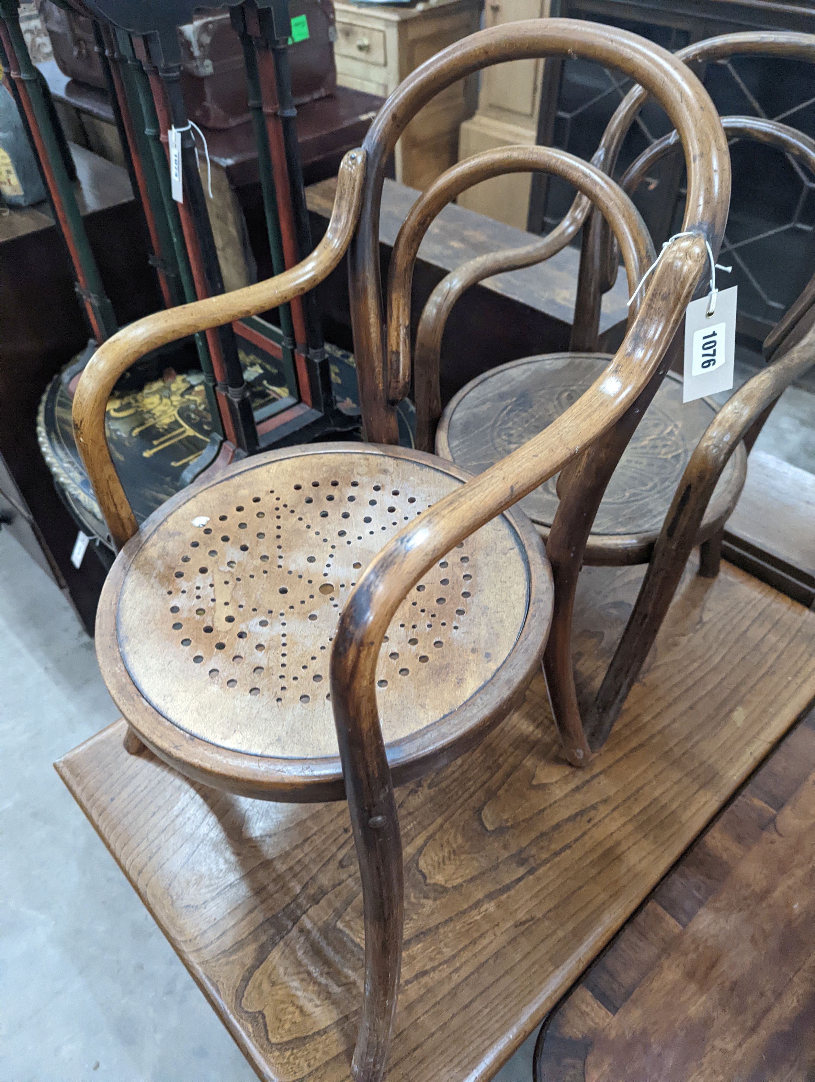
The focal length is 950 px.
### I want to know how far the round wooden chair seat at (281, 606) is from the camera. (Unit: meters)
It's 0.708 meters away.

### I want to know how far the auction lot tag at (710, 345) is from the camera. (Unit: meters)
It's 0.667 meters away.

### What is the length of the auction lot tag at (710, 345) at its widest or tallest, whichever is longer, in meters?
0.077 meters, roughly.

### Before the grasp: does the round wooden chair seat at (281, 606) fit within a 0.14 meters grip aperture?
no

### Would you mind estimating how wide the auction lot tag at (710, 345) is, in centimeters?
My estimate is 3.6 centimeters.

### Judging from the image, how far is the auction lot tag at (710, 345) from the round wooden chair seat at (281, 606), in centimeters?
The distance is about 36.1 centimeters.

